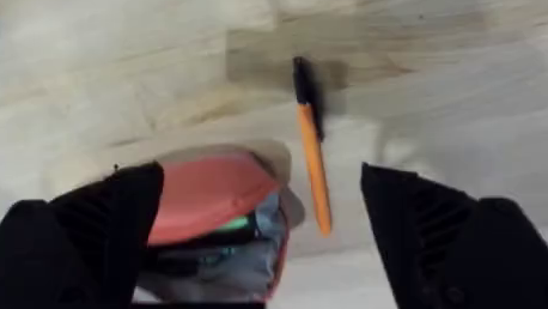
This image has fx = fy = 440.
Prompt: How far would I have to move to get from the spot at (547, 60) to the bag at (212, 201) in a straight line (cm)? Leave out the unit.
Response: 23.0

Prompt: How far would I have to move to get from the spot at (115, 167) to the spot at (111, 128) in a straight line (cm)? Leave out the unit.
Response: 3.6

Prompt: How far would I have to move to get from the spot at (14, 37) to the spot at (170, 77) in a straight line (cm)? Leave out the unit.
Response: 13.5

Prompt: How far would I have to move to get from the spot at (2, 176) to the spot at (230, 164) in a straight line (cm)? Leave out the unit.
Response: 24.4

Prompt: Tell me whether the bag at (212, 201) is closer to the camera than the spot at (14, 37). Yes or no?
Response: Yes

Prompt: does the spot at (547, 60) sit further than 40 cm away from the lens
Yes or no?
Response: No

